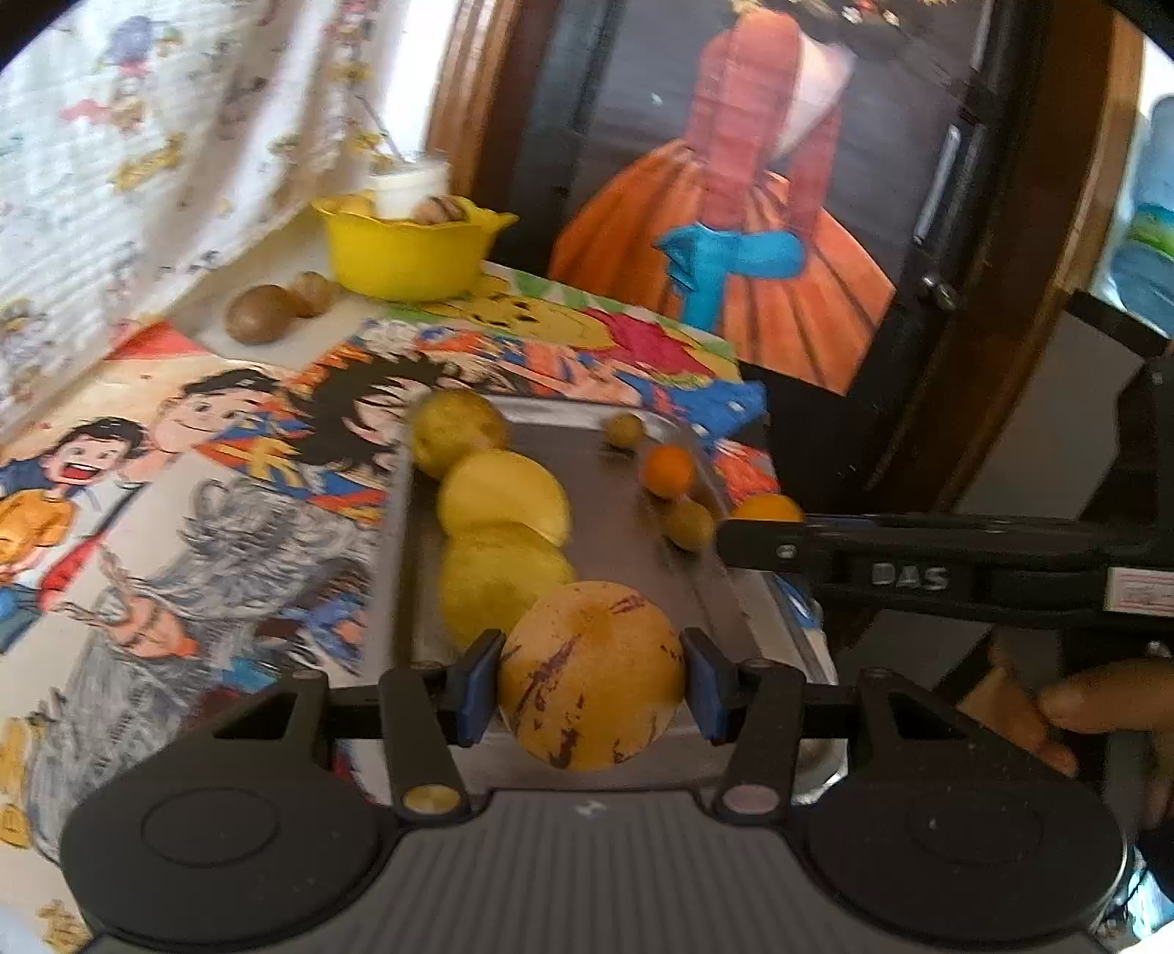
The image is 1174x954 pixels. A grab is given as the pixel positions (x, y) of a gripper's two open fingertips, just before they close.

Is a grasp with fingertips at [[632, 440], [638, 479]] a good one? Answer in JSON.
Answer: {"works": false, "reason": "finger_hits_object"}

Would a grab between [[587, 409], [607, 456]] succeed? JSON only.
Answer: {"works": false, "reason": "slips"}

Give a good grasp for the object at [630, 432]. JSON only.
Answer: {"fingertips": [[590, 428], [656, 444]]}

